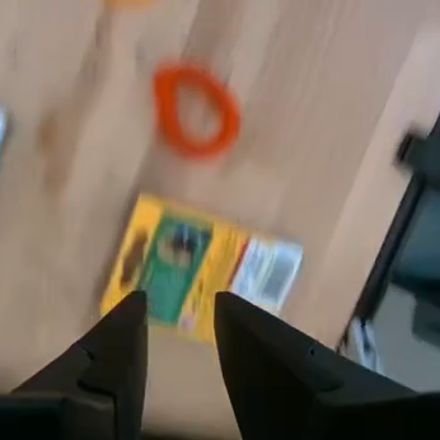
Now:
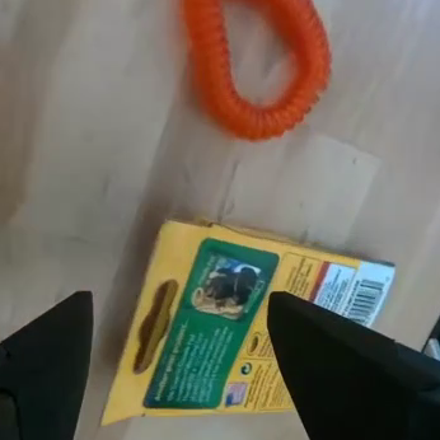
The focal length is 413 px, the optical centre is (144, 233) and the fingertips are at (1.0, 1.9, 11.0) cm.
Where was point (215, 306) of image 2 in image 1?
[172, 256]
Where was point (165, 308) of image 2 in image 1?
[141, 249]
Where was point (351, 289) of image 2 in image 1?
[269, 260]
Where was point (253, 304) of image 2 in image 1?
[197, 259]
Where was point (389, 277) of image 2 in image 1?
[299, 255]
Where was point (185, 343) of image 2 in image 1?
[153, 277]
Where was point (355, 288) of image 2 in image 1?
[272, 259]
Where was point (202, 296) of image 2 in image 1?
[164, 248]
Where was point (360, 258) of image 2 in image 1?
[275, 236]
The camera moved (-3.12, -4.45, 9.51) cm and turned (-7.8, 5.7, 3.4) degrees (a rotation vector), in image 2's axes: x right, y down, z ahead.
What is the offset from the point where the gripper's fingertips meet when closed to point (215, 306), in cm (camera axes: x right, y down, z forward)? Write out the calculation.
Match in image 1: (172, 256)
Lens distortion: small
Corrected for the turn = (172, 256) rotated by (7.8, -5.7, -3.4) degrees = (130, 199)
Disparity in y = 199 - 306 = -107 px
Pixels from centre = 199 - 233 = -34 px
Depth = (focal length * move down - pixels from centre * move ahead) / disparity = (413 * (-4.45) - (-34) * 9.51) / (-107) = (-1837.85 - (-323.34)) / (-107) = -1514.51 / (-107) = 14.2 cm
Right of the camera = (x - centre x) * depth / focal length = (215 - 144) * 14.2 / 413 = 2.4 cm
Down from the camera = (y - centre y) * depth / focal length = (306 - 233) * 14.2 / 413 = 2.5 cm
From the fingertips = (right, down, depth) - fingertips = (2.4, 2.5, 14.2) - (1.0, 1.9, 11.0) = (1.4, 0.6, 3.2) cm
Between the fingers? no
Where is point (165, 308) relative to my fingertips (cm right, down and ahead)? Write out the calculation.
Match in image 1: (141, 249)
Lens distortion: small
Corrected for the turn = (141, 249) rotated by (7.8, -5.7, -3.4) degrees = (99, 194)
Disparity in y = 194 - 308 = -114 px
Pixels from centre = 194 - 233 = -39 px
Depth = (focal length * move down - pixels from centre * move ahead) / disparity = (413 * (-4.45) - (-39) * 9.51) / (-114) = (-1837.85 - (-370.89)) / (-114) = -1466.96 / (-114) = 12.9 cm
Right of the camera = (x - centre x) * depth / focal length = (165 - 144) * 12.9 / 413 = 0.7 cm
Down from the camera = (y - centre y) * depth / focal length = (308 - 233) * 12.9 / 413 = 2.3 cm
From the fingertips = (right, down, depth) - fingertips = (0.7, 2.3, 12.9) - (1.0, 1.9, 11.0) = (-0.3, 0.4, 1.9) cm
Between the fingers? no
